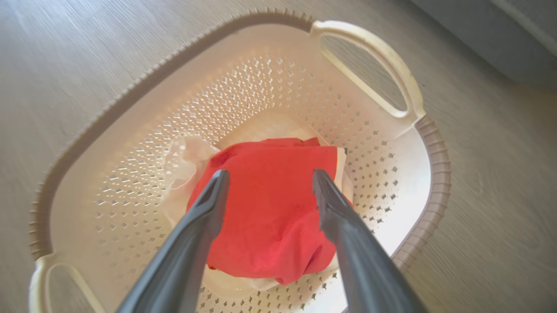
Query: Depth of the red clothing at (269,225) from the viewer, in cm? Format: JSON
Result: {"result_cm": 21.6}
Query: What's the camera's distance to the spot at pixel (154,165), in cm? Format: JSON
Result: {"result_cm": 23.7}
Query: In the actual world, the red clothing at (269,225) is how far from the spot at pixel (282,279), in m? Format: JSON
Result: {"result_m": 0.050}
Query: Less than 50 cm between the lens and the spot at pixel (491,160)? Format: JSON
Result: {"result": true}
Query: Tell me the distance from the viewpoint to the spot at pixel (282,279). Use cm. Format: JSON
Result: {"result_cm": 20.0}
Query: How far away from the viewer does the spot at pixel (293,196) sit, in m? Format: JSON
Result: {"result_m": 0.220}
